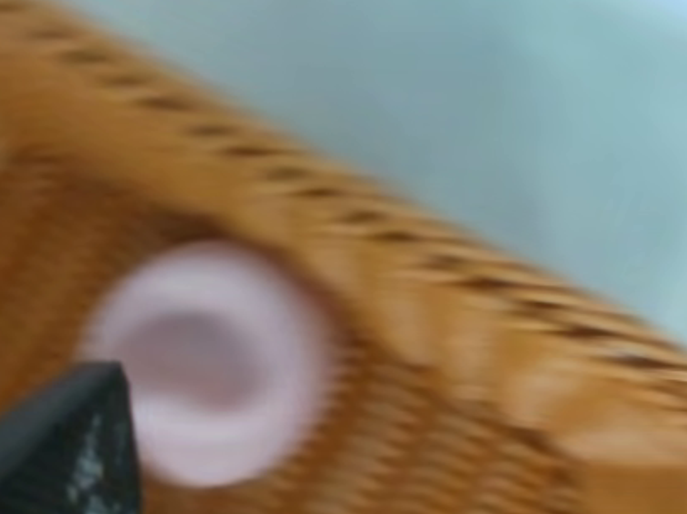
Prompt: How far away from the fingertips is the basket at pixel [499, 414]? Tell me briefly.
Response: About 198 mm from the basket.

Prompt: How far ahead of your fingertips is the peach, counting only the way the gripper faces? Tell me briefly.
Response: Still 146 mm.

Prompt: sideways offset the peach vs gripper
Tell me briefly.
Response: Probably 80 mm left.

